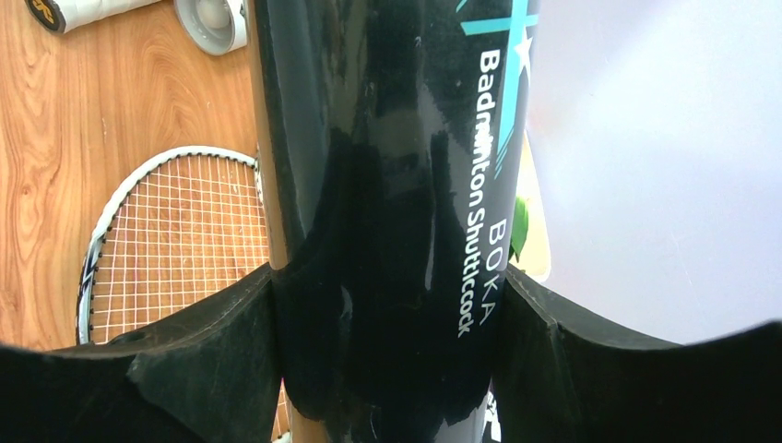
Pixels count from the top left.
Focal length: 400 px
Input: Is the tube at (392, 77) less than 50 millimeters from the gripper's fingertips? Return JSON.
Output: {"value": false}
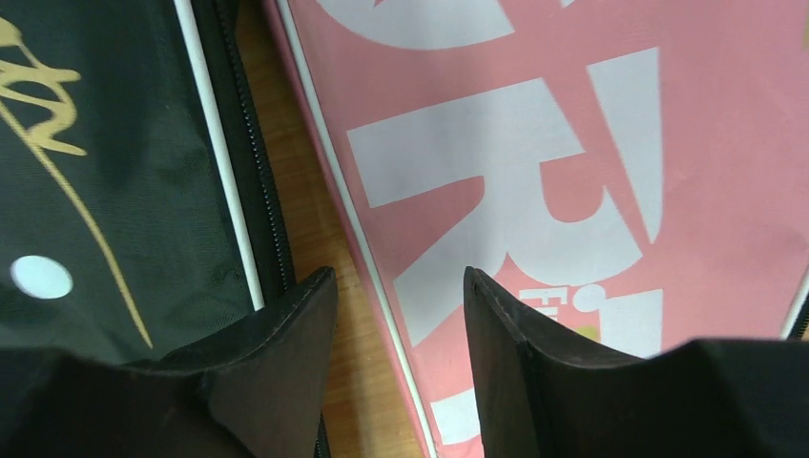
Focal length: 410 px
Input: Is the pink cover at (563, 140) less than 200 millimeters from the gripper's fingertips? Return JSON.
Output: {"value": true}
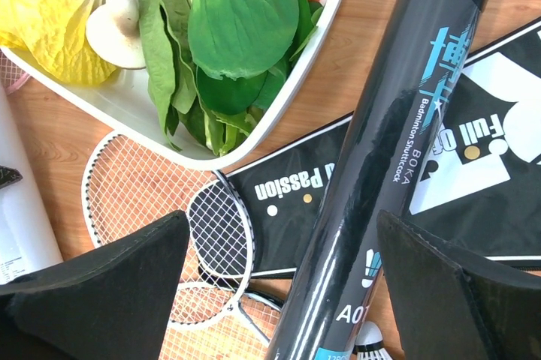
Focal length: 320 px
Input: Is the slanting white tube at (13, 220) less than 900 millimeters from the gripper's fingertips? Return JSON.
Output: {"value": true}
